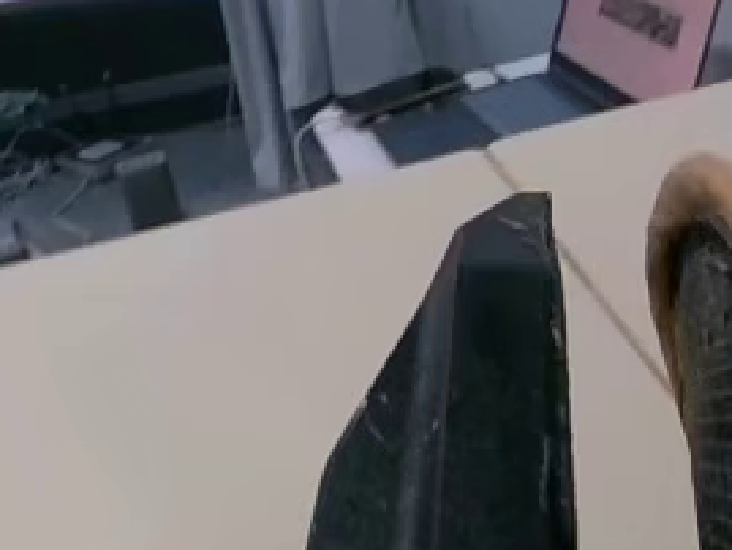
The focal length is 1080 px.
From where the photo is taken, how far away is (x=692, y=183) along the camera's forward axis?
0.085 m

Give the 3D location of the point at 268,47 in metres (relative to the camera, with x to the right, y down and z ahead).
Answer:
(-0.122, -0.287, 1.347)

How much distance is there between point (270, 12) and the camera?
1.325 meters

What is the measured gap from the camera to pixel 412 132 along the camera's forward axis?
1.124m

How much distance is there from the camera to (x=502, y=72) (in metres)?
1.236

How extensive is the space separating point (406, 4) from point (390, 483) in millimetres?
1292

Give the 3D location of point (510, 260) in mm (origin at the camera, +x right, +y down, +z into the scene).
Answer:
(10, -1, 77)

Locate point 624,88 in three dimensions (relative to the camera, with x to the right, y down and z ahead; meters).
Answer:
(0.257, -0.185, 1.037)

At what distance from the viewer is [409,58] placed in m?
1.303

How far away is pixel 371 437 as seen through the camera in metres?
0.072

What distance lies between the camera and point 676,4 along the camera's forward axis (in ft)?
3.203

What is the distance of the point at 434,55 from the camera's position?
1343 millimetres

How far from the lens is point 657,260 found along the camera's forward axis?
0.097m
